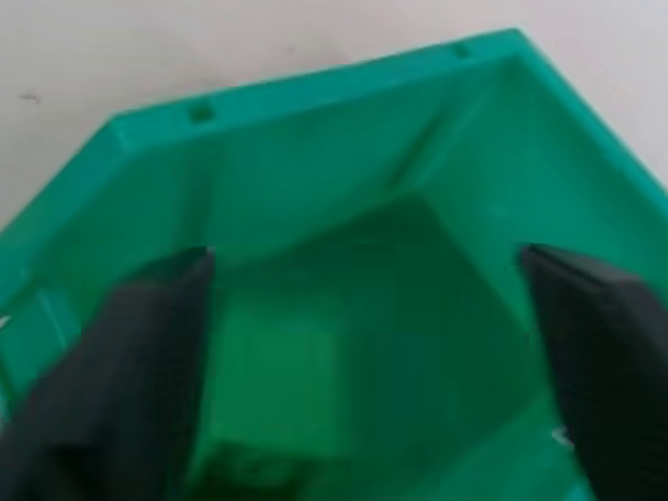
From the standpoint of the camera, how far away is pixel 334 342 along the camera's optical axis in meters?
0.176

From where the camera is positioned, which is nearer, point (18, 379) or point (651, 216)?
point (18, 379)

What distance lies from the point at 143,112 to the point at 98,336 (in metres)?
0.054

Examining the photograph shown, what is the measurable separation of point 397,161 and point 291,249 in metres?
0.045

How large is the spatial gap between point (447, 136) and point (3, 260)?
136mm

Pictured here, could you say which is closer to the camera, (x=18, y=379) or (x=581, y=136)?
(x=18, y=379)

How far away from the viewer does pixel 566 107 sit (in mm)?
166

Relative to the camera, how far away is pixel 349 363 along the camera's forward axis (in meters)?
0.174

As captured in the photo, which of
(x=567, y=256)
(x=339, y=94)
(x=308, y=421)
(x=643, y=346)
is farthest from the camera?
(x=308, y=421)

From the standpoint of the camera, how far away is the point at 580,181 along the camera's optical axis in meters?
0.175

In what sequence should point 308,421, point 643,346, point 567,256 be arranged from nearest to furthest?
point 643,346
point 567,256
point 308,421

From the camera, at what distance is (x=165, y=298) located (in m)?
0.073

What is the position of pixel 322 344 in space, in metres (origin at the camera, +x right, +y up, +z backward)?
(-0.003, -0.029, -0.174)

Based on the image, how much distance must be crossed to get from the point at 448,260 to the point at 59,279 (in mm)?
135

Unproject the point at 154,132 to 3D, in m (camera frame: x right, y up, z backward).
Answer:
(-0.034, 0.023, -0.104)

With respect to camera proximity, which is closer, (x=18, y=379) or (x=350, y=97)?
(x=18, y=379)

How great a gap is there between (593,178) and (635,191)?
1.3 centimetres

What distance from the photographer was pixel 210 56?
232mm

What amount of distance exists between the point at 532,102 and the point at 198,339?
13.4 cm

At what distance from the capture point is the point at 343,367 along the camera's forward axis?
0.568 ft

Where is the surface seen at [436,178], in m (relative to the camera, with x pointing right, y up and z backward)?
(0.038, 0.027, -0.205)

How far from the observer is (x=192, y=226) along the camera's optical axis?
13.7 centimetres

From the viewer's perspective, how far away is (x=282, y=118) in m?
0.121
